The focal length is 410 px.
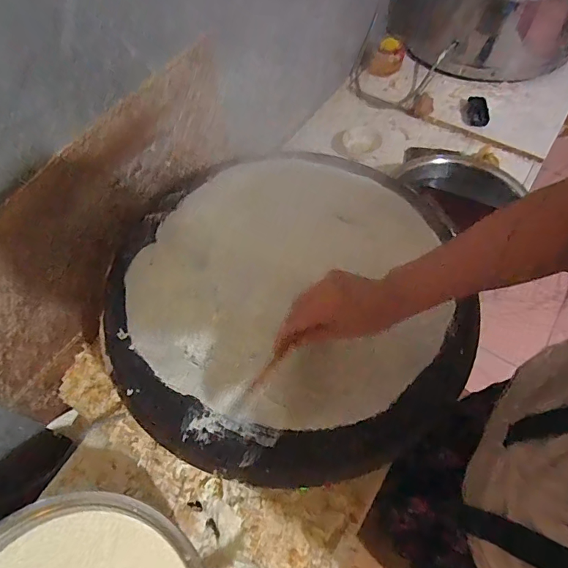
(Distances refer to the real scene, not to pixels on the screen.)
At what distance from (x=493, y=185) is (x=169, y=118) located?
73.3 cm

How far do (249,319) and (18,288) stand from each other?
37.9cm

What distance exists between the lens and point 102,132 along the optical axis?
0.644 metres

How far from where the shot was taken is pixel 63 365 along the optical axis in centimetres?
84.6

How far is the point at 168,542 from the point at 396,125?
3.790ft

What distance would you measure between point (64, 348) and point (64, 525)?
0.325 m

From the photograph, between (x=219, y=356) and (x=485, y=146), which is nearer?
(x=219, y=356)

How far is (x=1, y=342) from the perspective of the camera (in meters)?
0.679

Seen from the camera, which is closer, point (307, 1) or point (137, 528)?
point (137, 528)

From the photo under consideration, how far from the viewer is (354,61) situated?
1.307 metres

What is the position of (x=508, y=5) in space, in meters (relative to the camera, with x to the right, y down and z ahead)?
(0.577, -0.717, 1.060)

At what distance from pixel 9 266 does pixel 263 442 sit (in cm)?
46.1

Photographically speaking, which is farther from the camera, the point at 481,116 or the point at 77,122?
the point at 481,116

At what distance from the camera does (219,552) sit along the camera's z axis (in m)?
0.701

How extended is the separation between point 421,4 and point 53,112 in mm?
1076

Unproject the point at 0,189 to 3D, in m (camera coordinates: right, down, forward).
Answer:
(-0.384, -0.127, 0.558)

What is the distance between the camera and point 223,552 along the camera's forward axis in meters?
0.700

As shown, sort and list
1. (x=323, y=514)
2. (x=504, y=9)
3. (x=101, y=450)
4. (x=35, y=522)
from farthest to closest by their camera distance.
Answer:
(x=504, y=9), (x=101, y=450), (x=323, y=514), (x=35, y=522)

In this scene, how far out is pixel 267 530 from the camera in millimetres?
713

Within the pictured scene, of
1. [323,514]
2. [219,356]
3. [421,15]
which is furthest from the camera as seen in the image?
[421,15]

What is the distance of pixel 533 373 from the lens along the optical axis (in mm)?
610

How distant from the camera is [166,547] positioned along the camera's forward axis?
606 mm

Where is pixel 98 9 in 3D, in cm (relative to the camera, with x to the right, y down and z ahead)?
(-24.9, -36.9, 55.3)
